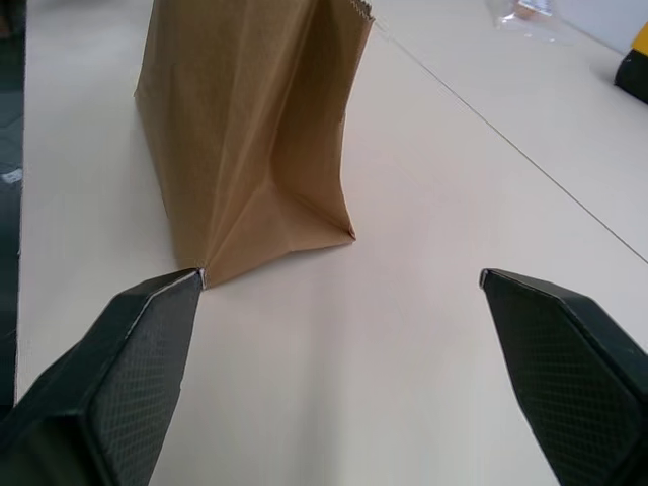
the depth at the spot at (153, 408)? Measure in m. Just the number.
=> 0.071
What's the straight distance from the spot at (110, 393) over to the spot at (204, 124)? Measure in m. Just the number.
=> 0.125
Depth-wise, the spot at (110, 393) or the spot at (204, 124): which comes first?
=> spot at (110, 393)
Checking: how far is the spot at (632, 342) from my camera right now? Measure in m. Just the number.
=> 0.063
